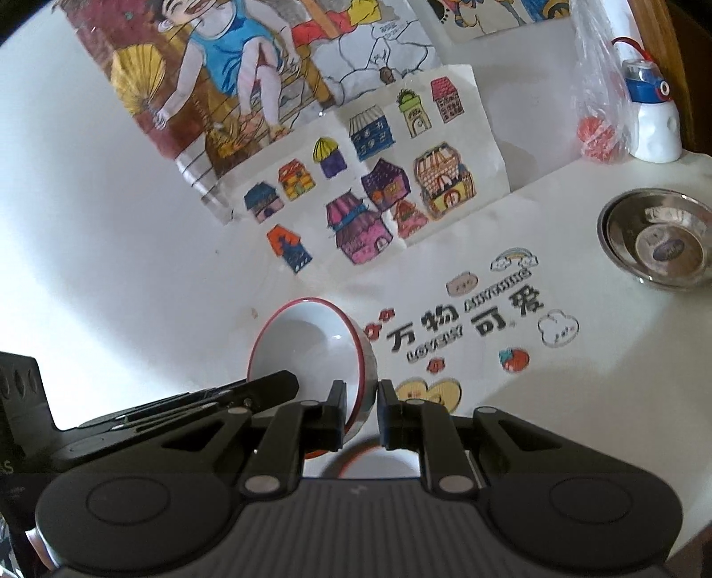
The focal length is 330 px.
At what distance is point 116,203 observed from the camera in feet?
1.244

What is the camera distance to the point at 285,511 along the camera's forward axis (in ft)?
0.158

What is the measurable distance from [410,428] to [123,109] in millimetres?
501

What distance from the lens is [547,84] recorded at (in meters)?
0.360

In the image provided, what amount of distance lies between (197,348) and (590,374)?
24.16 inches

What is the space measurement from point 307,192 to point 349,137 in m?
0.097

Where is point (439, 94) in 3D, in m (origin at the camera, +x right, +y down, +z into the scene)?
(0.110, -0.291, 0.370)

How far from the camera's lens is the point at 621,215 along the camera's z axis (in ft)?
0.930

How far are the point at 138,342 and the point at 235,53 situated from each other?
0.534 meters

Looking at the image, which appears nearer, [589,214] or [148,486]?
[148,486]

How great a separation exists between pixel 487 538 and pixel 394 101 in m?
0.455

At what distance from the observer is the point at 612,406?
0.671 ft

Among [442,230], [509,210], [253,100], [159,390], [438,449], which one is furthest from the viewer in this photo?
[159,390]

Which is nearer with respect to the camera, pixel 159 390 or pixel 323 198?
pixel 323 198

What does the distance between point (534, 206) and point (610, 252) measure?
0.177 meters

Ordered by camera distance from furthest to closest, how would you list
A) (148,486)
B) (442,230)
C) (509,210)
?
(442,230), (509,210), (148,486)

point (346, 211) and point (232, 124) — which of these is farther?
point (346, 211)

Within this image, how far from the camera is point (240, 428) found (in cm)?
7.9

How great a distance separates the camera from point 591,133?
36.1 cm

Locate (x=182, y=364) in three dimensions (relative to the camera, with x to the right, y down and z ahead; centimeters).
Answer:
(-35.7, 11.2, 59.0)

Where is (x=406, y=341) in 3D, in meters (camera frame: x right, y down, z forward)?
(0.055, 0.038, 0.378)

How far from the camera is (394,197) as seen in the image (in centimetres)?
45.6

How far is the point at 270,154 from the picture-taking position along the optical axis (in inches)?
15.48
